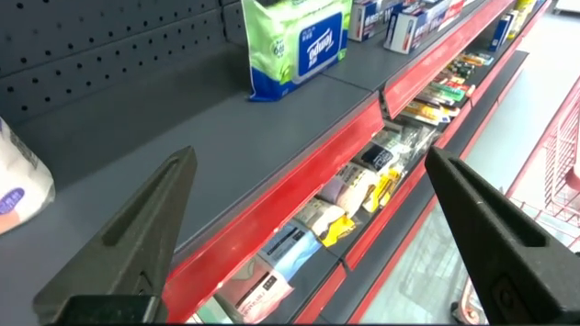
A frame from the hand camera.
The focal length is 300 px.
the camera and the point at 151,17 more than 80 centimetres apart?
Nope
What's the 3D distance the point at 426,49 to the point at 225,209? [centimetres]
42.6 centimetres
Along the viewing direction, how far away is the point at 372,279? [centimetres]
102.2 centimetres
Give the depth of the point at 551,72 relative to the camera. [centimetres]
228.4 centimetres
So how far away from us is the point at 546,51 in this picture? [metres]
2.468 metres
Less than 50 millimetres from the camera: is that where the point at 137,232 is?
Nope
